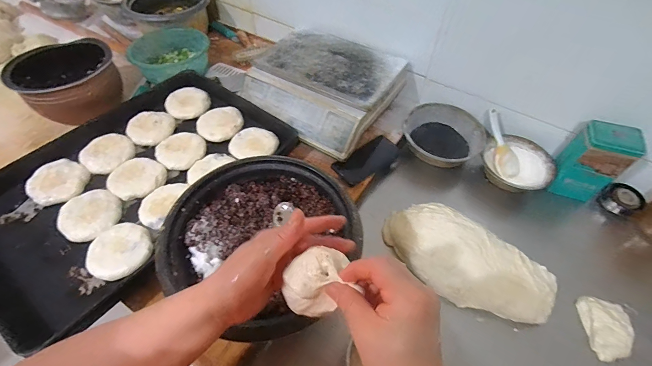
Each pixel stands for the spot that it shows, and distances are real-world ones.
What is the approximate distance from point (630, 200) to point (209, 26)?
48.97 inches

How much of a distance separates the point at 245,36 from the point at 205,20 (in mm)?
137

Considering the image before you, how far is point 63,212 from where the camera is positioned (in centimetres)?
61.0

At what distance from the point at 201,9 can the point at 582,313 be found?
4.045ft

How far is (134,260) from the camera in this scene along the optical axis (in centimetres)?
55.7

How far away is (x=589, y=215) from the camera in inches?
29.18

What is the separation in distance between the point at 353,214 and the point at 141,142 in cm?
53.7

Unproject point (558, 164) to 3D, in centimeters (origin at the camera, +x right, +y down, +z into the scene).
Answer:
(50.9, -4.2, 70.7)

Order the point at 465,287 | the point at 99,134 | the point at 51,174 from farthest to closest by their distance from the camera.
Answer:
the point at 99,134 → the point at 51,174 → the point at 465,287

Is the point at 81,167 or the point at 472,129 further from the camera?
the point at 472,129

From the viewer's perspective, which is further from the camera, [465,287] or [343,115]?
[343,115]

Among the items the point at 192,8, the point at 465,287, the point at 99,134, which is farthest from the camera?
the point at 192,8

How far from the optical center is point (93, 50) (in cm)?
85.0

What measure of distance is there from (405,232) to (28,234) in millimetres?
732

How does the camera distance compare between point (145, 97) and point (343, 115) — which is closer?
point (343, 115)

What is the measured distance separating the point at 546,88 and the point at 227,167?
73.7 centimetres

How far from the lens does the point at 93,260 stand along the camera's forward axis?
563 mm

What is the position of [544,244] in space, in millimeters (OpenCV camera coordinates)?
(531, 149, 784)

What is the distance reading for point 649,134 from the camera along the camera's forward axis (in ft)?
2.14

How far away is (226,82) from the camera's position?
0.91 m

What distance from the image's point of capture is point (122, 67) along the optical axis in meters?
0.97

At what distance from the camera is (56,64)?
2.727 feet

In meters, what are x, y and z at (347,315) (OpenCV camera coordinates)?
(0.018, 0.113, 0.275)
